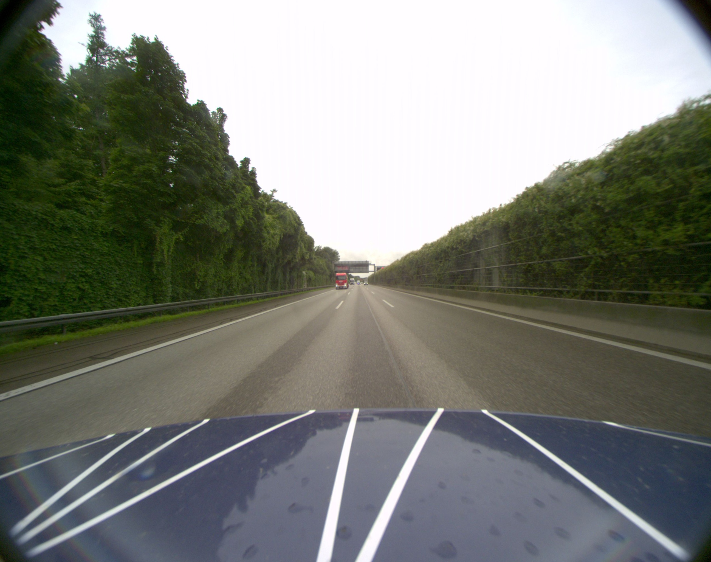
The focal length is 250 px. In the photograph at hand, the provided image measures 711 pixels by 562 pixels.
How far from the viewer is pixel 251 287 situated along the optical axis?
25.4m

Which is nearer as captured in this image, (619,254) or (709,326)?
(709,326)

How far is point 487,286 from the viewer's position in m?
13.4

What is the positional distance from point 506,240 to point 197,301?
19.0m

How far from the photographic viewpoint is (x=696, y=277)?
16.5 ft

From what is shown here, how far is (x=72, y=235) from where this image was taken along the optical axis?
9901mm

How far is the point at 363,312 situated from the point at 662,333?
1008cm

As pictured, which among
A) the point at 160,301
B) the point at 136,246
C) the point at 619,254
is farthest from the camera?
the point at 160,301

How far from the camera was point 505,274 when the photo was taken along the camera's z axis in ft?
38.4

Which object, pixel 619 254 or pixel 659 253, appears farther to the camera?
pixel 619 254

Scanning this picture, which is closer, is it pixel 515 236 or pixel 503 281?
pixel 515 236

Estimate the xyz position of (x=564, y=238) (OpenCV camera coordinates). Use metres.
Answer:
(6.37, -1.39, 7.65)

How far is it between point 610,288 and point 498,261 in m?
6.41

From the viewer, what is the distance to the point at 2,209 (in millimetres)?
8114

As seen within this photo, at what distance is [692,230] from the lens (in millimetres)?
5018

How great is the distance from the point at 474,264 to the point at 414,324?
7.85 meters

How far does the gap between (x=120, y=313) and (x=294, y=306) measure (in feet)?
31.0

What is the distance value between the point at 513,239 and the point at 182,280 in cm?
1858

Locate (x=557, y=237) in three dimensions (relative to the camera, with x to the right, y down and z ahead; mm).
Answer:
(6648, -1523, 8290)

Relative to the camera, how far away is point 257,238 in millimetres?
22574

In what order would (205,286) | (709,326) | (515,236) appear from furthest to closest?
1. (205,286)
2. (515,236)
3. (709,326)

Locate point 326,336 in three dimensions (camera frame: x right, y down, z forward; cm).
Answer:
(-94, 163, 777)

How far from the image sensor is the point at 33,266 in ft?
28.1
